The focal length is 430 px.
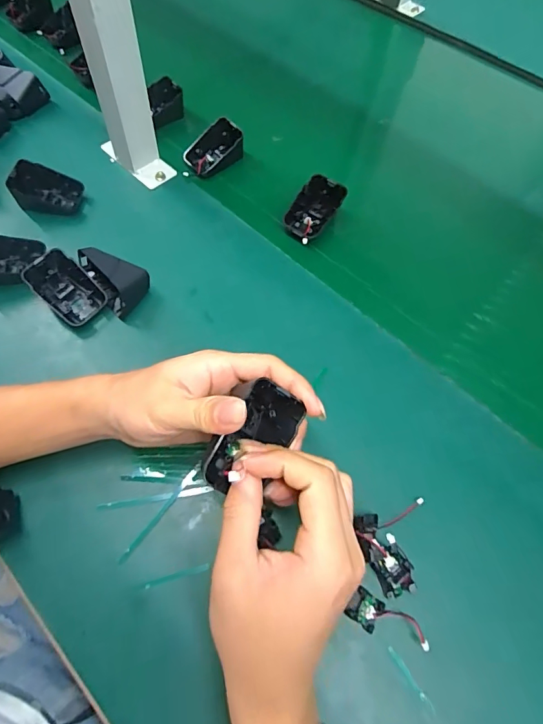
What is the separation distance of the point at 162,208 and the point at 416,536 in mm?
403

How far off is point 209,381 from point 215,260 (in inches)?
7.93

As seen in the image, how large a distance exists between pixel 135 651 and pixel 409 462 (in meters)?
0.235

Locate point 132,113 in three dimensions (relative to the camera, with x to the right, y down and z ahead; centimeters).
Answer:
(-15.3, -27.3, 43.2)

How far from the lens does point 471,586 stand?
34.1 centimetres

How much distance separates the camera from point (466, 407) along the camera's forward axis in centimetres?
39.6

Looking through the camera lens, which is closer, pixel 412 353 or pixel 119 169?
pixel 412 353

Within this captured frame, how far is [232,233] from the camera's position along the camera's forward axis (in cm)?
46.1

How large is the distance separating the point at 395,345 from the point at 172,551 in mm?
257

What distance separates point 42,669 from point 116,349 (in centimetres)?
28.1

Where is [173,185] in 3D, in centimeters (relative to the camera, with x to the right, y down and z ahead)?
(-11.8, -21.5, 48.8)

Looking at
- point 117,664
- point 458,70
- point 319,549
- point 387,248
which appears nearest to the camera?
point 319,549

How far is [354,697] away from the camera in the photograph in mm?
309

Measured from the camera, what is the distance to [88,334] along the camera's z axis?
40.3cm

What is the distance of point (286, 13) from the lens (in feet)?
2.143

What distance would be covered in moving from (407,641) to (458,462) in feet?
0.431

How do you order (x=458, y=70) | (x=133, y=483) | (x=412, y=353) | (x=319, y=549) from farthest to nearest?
(x=458, y=70)
(x=412, y=353)
(x=133, y=483)
(x=319, y=549)

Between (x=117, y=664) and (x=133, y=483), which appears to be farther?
(x=133, y=483)

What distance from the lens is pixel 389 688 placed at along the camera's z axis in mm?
312

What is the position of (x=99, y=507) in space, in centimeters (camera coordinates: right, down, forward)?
(-13.1, 10.7, 34.1)

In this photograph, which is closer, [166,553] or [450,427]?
[166,553]

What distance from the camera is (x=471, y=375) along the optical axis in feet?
1.368

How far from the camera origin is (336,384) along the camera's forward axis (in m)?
0.392
